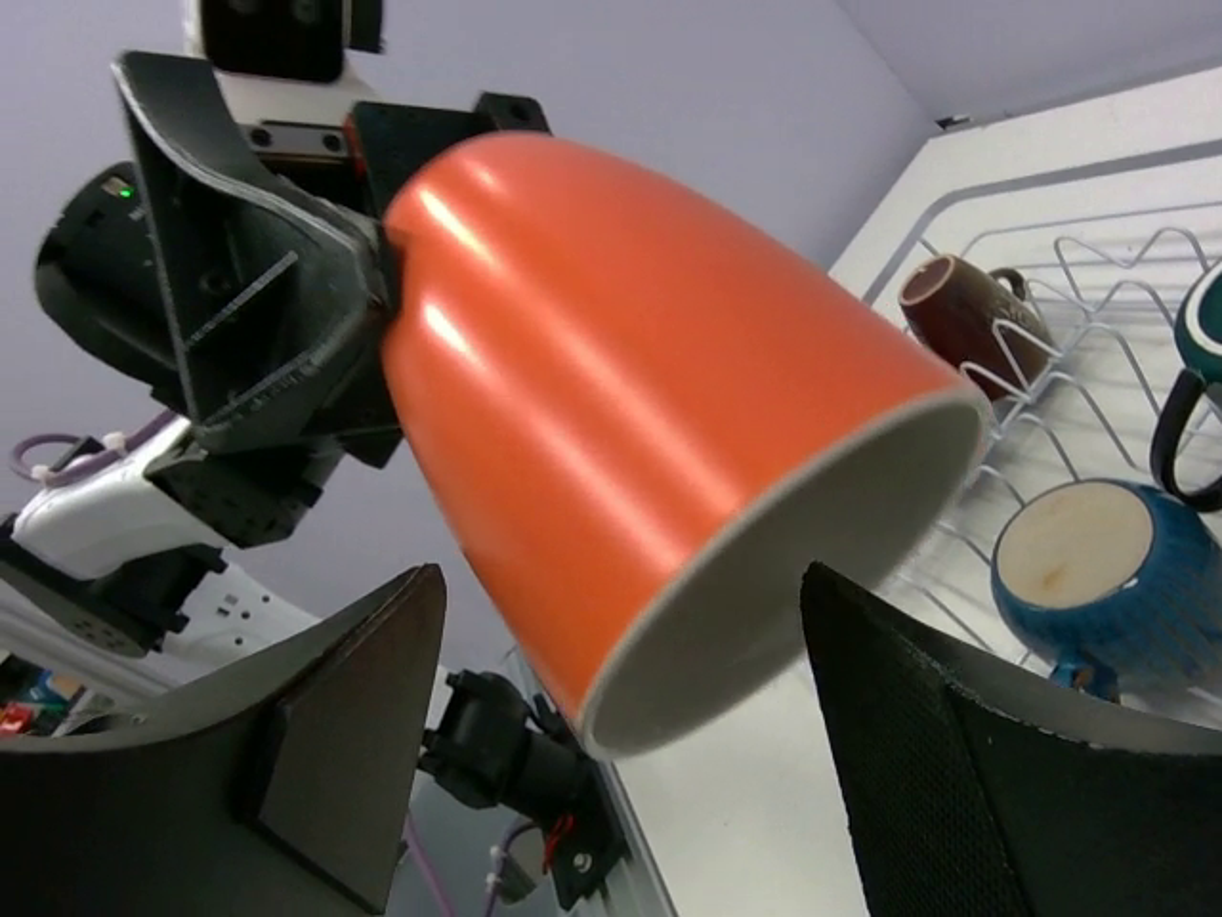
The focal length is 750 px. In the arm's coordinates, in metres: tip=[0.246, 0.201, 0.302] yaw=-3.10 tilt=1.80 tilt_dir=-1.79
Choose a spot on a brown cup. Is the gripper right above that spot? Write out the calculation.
Brown cup: pixel (951, 304)
Where the gripper would land: (619, 560)
Gap right in the picture ≈ 0.093 m
Gap up in the picture ≈ 0.322 m
Picture right, in the arm's axes = (cos(yaw), sin(yaw)) = (cos(-3.10), sin(-3.10)) = (-0.999, -0.042)
Picture up, in the arm's axes = (-sin(yaw), cos(yaw)) = (0.042, -0.999)
Move = gap right * picture right + gap up * picture up = 0.093 * (-0.999, -0.042) + 0.322 * (0.042, -0.999) = (-0.079, -0.326) m
Target = tip + move = (0.246, 0.201) + (-0.079, -0.326) = (0.167, -0.125) m
Length of the move = sqrt((-0.079)^2 + (-0.326)^2) = 0.335 m
Lined up (within 0.02 m)? 0.335 >= 0.02, so no
